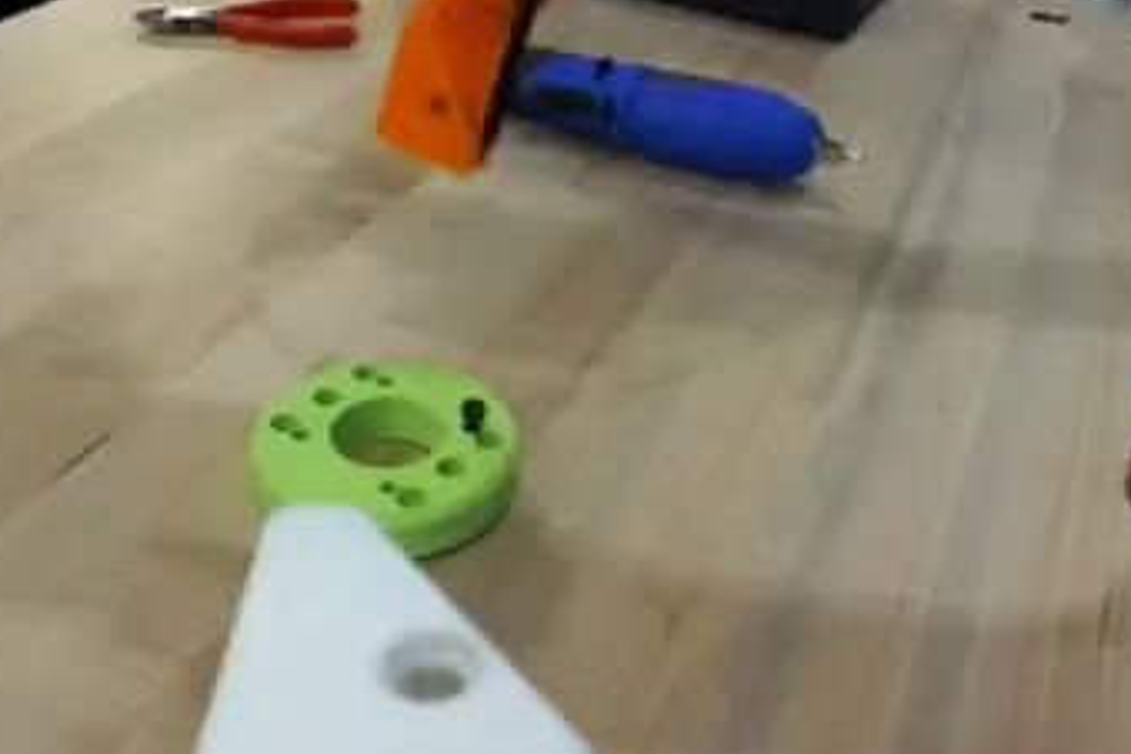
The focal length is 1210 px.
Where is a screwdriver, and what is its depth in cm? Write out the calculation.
Pixel: (718, 128)
Edge pixels: (675, 169), (693, 77)
Apparent size = sqrt((693 - 675)**2 + (169 - 77)**2) = 94 px
Real size ~ 4.6 cm
Depth = focal length * real size / apparent size = 1210 * 4.6 / 94 = 59.2 cm
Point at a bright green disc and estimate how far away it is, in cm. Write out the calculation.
Pixel: (385, 438)
Edge pixels: (264, 409), (512, 490)
Apparent size = sqrt((512 - 264)**2 + (490 - 409)**2) = 261 px
Real size ~ 9.1 cm
Depth = focal length * real size / apparent size = 1210 * 9.1 / 261 = 42.2 cm
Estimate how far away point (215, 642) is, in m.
0.36
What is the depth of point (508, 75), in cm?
41.1
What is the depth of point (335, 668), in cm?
13.1
